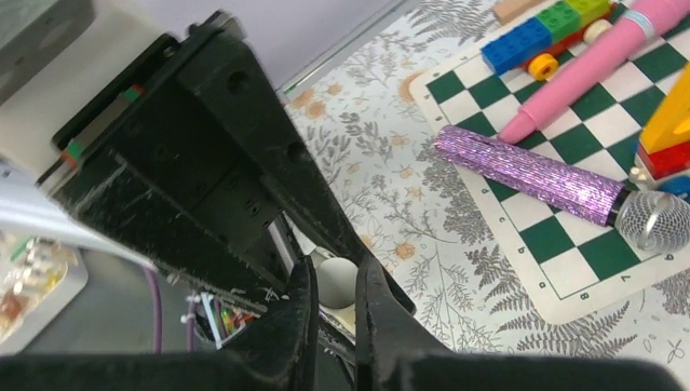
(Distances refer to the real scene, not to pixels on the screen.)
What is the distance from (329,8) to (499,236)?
439 mm

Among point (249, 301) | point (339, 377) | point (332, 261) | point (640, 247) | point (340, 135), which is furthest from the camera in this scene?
point (340, 135)

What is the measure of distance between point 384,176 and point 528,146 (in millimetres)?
158

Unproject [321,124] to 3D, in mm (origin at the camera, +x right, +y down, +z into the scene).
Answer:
(-32, -94, 625)

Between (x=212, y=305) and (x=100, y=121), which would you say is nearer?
(x=100, y=121)

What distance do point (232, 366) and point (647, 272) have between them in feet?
1.474

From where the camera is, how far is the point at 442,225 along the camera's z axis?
1.608ft

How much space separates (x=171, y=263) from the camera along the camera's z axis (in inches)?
5.77

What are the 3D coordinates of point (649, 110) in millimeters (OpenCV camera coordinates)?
(293, -81, 450)

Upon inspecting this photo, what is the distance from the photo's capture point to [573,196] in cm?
40.8

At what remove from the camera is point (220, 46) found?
0.139 metres

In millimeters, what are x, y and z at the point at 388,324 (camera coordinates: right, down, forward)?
(8, 24, 88)

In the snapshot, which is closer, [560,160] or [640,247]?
[640,247]

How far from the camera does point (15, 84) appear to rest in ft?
0.380

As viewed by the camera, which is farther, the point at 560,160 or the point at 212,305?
the point at 212,305

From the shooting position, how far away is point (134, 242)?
5.43 inches

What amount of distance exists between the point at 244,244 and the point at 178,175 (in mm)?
50

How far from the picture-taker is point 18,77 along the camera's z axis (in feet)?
0.368

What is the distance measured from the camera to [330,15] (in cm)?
71.4

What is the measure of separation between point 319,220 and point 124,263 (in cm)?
59.6

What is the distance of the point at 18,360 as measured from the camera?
0.033 metres

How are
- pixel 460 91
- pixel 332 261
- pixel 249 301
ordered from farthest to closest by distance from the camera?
pixel 460 91 → pixel 249 301 → pixel 332 261

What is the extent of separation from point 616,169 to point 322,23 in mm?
467
